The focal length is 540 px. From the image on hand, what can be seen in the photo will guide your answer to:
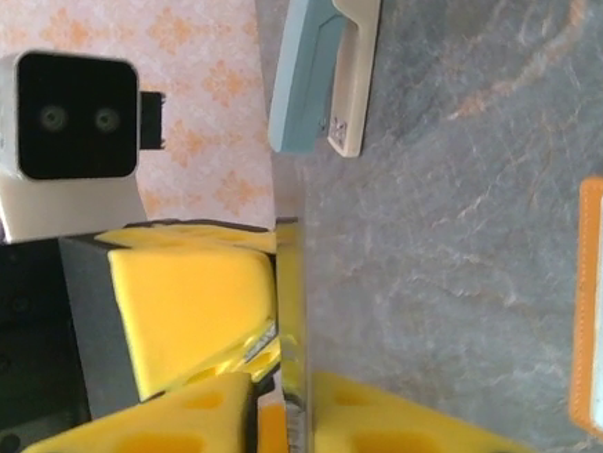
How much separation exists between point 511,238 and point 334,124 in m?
0.181

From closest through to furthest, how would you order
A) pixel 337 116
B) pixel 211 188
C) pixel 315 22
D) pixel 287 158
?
pixel 315 22 → pixel 337 116 → pixel 287 158 → pixel 211 188

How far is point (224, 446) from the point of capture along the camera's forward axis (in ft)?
0.219

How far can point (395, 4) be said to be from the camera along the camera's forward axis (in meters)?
0.335

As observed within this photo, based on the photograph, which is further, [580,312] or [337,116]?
[337,116]

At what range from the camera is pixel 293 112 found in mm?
374

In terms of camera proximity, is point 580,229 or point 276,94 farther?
point 276,94

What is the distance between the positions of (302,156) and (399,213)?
0.612 feet

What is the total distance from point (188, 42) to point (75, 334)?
572mm

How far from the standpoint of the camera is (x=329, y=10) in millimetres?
342

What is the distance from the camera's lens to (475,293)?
1.004ft

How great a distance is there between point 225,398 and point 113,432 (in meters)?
0.016

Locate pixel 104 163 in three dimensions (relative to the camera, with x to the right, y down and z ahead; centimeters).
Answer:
(-6.9, -2.2, 18.4)

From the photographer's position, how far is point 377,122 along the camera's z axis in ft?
1.255

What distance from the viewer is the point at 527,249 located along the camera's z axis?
26.2cm

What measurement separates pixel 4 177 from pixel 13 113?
0.021m

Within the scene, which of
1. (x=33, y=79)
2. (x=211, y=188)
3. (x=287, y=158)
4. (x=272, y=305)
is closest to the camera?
(x=272, y=305)

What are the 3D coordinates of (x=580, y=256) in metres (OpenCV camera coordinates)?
(0.111, 0.012, 0.220)

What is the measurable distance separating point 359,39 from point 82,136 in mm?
235

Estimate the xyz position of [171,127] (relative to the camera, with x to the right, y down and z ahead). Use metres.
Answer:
(-0.164, -0.124, 0.667)

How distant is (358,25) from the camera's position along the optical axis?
353 millimetres

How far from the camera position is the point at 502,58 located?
256 mm

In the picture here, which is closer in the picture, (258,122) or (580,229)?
(580,229)
